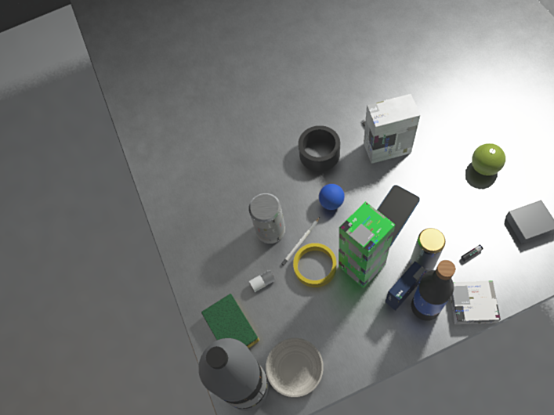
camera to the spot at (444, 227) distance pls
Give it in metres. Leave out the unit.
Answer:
1.167
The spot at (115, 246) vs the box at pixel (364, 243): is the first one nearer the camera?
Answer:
no
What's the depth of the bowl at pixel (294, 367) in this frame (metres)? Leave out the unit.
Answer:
1.065
